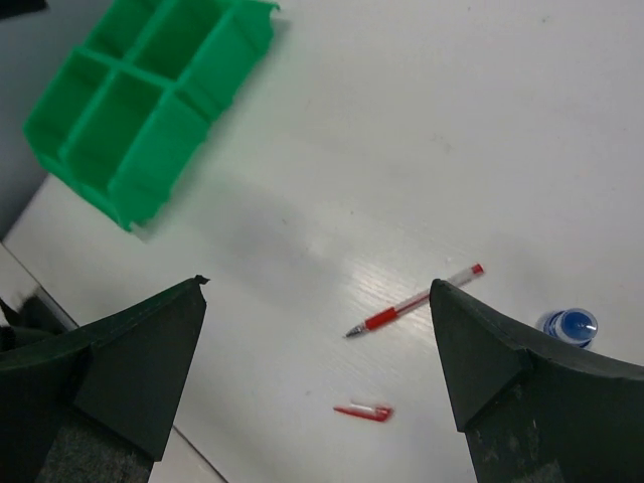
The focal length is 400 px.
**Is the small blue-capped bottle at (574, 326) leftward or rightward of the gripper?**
Confirmed: right.

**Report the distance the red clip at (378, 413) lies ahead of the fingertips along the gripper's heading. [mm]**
I'd say 21 millimeters.

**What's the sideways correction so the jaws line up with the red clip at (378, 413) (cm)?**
Roughly 4.7 centimeters to the right for the red clip at (378, 413).

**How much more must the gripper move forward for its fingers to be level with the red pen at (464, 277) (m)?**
The red pen at (464, 277): 0.117 meters.

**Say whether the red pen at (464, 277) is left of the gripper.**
no

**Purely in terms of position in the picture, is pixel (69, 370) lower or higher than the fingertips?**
In the picture, pixel (69, 370) appears lower than the fingertips.

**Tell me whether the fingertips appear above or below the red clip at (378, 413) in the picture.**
In the picture, the fingertips are above the red clip at (378, 413).

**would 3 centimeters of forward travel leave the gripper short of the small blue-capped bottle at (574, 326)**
no

